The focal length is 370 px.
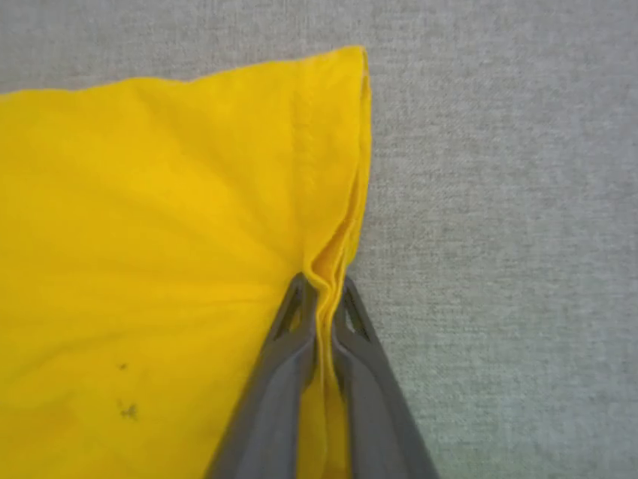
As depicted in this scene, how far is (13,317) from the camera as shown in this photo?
0.103 metres

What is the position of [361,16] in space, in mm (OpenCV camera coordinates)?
(13, -66, 112)

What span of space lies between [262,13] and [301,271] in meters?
0.080

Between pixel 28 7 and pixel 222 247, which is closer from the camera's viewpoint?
pixel 222 247

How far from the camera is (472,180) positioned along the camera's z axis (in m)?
0.102

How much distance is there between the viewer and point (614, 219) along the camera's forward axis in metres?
0.100

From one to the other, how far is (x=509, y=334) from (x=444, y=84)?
2.78 inches

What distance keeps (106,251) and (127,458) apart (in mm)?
57

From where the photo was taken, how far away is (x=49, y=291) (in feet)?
0.340

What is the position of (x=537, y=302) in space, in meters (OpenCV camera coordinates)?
(0.057, 0.017, 0.097)

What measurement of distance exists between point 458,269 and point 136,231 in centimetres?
8.9

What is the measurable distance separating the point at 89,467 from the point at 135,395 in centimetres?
2.4

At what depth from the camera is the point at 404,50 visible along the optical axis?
0.109 meters

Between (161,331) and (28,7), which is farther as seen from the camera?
(28,7)

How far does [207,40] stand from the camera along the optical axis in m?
0.113

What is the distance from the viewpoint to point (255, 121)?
4.03 inches

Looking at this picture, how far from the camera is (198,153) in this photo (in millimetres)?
104

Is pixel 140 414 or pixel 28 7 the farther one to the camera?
pixel 28 7

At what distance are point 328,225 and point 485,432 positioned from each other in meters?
0.066

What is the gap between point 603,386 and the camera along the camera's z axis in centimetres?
9.5

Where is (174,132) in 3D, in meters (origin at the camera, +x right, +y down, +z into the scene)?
(-0.041, -0.030, 0.106)
